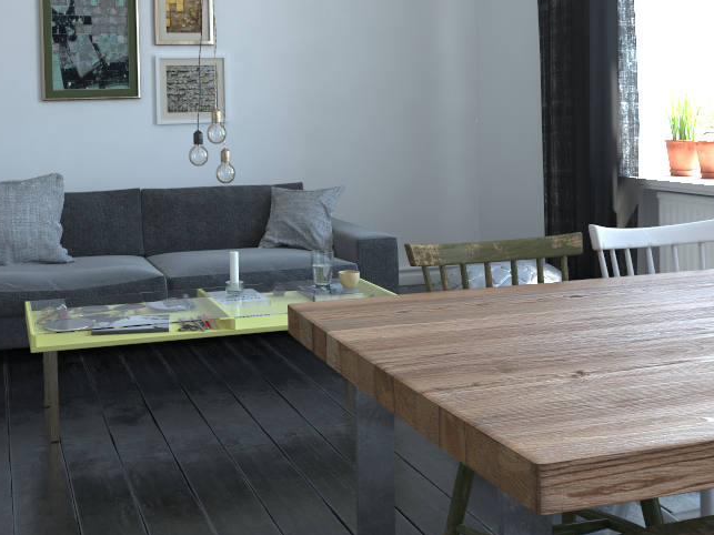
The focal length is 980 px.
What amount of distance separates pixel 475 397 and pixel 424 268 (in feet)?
2.67

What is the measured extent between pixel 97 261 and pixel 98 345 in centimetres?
163

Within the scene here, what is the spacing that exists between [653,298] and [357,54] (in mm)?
4116

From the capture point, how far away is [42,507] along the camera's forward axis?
289cm

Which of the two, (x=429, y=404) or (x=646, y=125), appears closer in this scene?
(x=429, y=404)

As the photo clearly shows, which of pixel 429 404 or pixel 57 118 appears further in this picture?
pixel 57 118

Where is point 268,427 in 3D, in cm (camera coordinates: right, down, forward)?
(-32, 57, 360)

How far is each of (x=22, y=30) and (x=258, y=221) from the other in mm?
1715

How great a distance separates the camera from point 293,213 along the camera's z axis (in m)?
5.33

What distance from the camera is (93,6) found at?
5.40 m

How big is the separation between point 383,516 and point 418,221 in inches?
169

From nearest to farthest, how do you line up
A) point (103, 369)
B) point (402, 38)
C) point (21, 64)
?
point (103, 369) < point (21, 64) < point (402, 38)

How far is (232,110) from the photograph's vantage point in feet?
19.0

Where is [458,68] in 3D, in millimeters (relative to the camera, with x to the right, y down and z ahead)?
(656, -1283, 6266)

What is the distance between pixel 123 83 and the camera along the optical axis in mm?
5528

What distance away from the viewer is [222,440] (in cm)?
347

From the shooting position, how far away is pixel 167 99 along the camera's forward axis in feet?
18.5

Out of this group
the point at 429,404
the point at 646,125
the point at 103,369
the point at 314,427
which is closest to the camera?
the point at 429,404

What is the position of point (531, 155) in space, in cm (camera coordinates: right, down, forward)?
(102, -66, 578)

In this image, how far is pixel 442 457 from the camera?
3.31 meters

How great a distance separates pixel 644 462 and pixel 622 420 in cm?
12

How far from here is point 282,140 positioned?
5921 mm

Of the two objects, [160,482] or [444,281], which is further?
[160,482]
